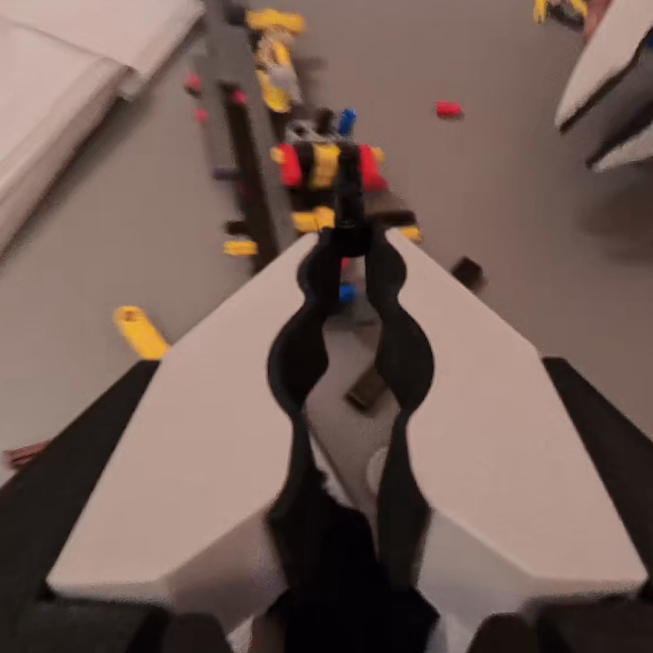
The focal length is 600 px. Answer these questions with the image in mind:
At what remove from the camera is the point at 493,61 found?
0.274 metres

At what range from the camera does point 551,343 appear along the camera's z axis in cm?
20.7

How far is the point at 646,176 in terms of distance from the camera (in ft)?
0.812

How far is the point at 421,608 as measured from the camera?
16.1 cm

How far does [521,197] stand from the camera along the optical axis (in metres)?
0.238
